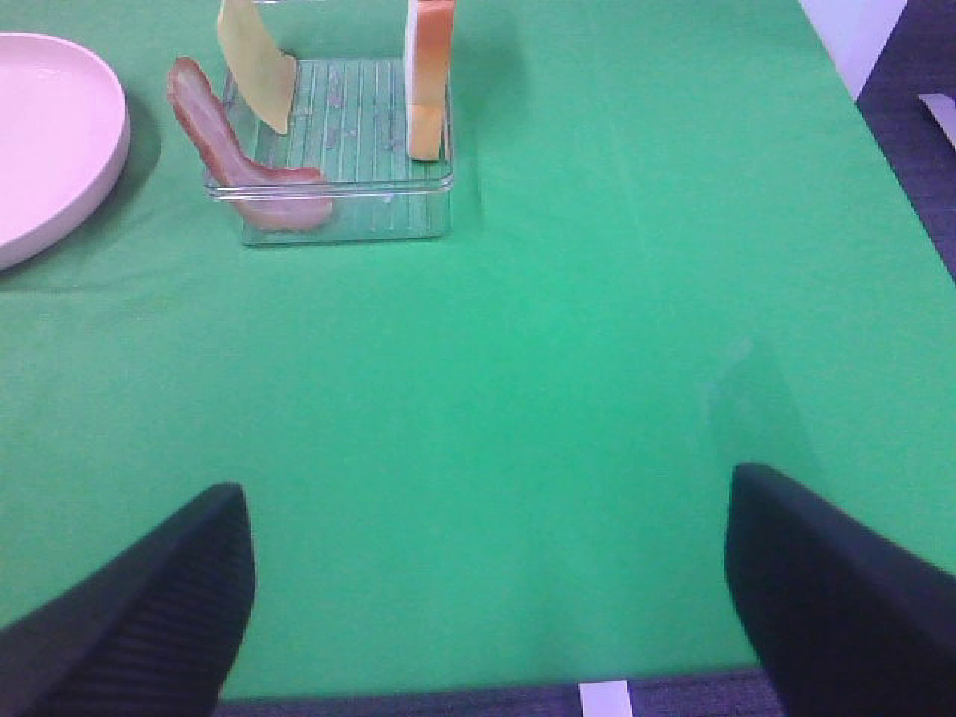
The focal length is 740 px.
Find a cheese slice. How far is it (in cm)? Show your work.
Position in the image: (429, 23)
Endpoints: (405, 77), (445, 81)
Size in the image = sqrt((445 - 405)^2 + (81 - 77)^2) = 40 px
Real size ≈ 2.3 cm
Distance = focal length * real size / size in the image = 740 * 2.3 / 40 = 42.5 cm
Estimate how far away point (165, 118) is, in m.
0.498
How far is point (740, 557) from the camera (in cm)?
11.5
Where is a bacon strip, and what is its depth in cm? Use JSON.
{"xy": [200, 112], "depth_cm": 39.1}
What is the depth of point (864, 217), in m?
0.450
